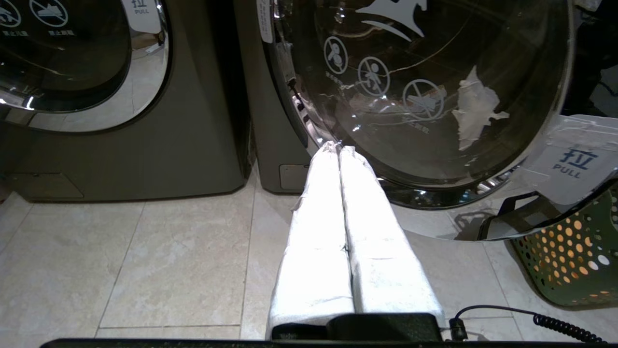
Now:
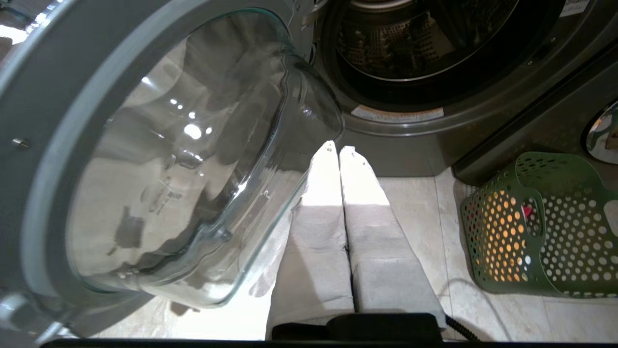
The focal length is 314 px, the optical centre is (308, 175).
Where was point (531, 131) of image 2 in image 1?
hidden
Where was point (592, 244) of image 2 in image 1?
out of view
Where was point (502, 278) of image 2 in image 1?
[571, 278]
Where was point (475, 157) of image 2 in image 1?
hidden
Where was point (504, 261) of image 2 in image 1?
[567, 253]
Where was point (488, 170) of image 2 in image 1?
hidden
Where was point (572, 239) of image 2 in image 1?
out of view
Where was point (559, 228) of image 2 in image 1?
out of view
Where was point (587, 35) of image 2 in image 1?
out of view
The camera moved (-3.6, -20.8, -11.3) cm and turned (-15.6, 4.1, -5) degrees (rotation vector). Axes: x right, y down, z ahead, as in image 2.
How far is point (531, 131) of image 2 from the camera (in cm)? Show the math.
In image 1: hidden, so can't triangulate
Estimated depth ≈ 81.1 cm
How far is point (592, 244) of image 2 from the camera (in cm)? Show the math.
In image 1: out of view, so can't triangulate
Estimated depth ≈ 82.8 cm
